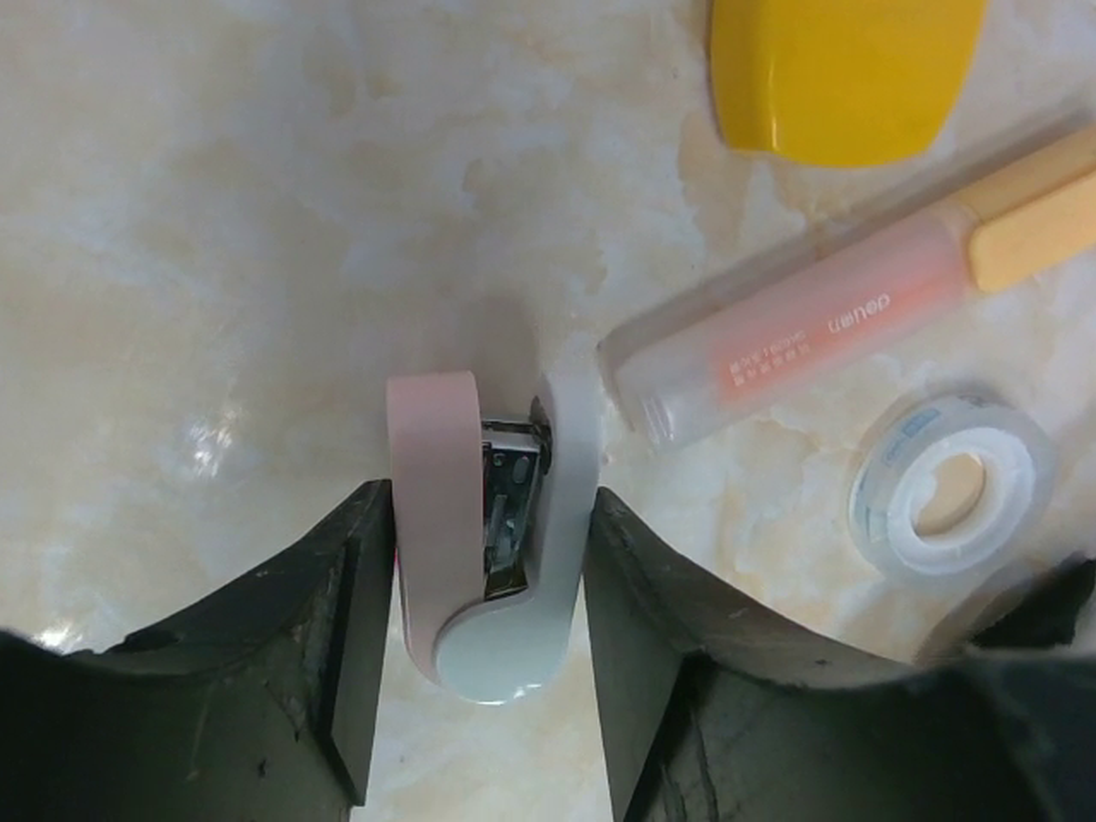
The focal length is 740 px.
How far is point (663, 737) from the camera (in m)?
0.07
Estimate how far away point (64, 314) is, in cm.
13.7
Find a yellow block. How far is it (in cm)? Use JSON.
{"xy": [838, 72], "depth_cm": 12.6}
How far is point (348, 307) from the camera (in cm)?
14.6
